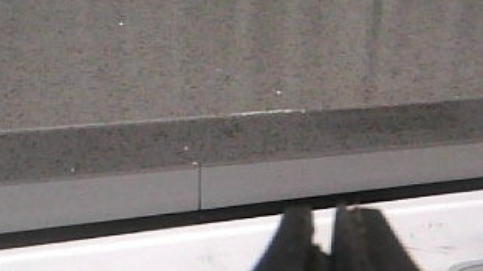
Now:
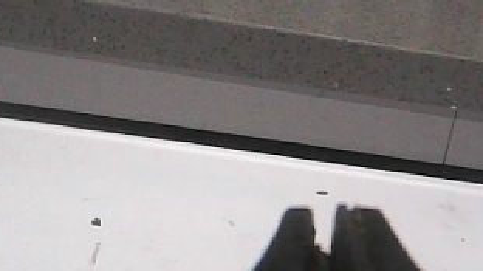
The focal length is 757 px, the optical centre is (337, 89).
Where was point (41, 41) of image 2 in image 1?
out of view
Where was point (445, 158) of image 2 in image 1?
[200, 204]
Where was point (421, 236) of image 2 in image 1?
out of view
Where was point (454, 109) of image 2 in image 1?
[195, 164]
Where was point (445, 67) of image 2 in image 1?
[177, 130]
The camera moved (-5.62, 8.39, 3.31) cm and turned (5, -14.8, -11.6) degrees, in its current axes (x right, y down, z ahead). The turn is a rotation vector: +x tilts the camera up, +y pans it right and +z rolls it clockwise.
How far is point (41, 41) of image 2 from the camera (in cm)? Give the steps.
In image 1: out of view, so can't triangulate
Depth by eye ≈ 52.1 cm
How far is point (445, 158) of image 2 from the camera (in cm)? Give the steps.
In image 1: (200, 204)
Lens distortion: small
With the camera's turn undone = (200, 204) rotated by (-5, 14.8, 11.6) degrees = (368, 260)
Shift in y = 260 - 158 = 102 px
Pixels from centre = 260 - 89 = 171 px
Depth = (focal length * move down - pixels from centre * move ahead) / shift = (757 * 8.39 - 171 * 3.31) / 102 = (6351.23 - 566.01) / 102 = 5785.22 / 102 = 56.7 cm
